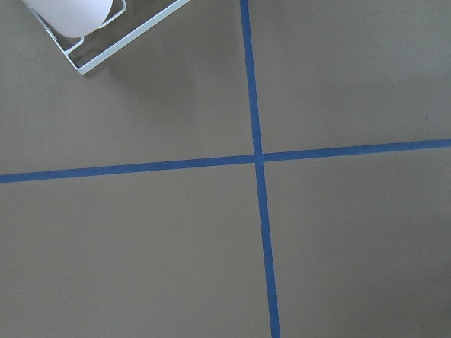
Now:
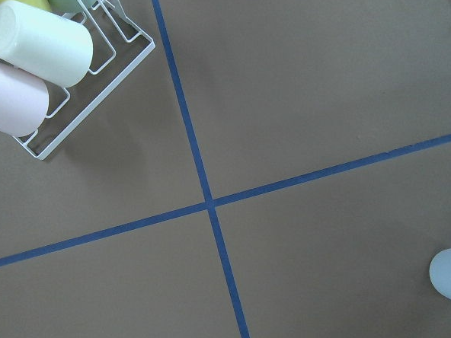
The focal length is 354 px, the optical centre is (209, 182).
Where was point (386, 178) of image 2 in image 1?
[448, 166]
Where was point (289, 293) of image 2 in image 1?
[325, 265]
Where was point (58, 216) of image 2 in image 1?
[92, 139]
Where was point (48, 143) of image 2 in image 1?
[92, 57]
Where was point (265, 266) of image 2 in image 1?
[305, 232]
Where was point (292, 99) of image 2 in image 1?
[368, 62]
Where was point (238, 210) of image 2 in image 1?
[287, 170]
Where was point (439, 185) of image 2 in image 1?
out of view
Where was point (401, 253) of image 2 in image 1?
[447, 245]
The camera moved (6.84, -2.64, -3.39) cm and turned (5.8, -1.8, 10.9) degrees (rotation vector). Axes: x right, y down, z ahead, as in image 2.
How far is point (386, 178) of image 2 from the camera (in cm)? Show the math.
Same point in image 1: (448, 166)
Lens distortion: small
Without the rotation = (448, 166) rotated by (-5.8, 1.8, -10.9) degrees = (459, 155)
Disparity in x = 459 − 386 = 73 px
Pixels from centre = 459 − 209 = 250 px
Depth = (focal length × move right − pixels from centre × move ahead) ÷ disparity = (354 × 6.84 − 250 × (-3.39)) ÷ 73 = (2421.36 − (-847.5)) ÷ 73 = 3268.86 ÷ 73 = 44.8 cm
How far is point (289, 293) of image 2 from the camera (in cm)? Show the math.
Same point in image 1: (325, 265)
Lens distortion: small
Without the rotation = (325, 265) rotated by (-5.8, 1.8, -10.9) degrees = (358, 279)
Disparity in x = 358 − 289 = 69 px
Pixels from centre = 358 − 209 = 149 px
Depth = (focal length × move right − pixels from centre × move ahead) ÷ disparity = (354 × 6.84 − 149 × (-3.39)) ÷ 69 = (2421.36 − (-505.11)) ÷ 69 = 2926.47 ÷ 69 = 42.4 cm
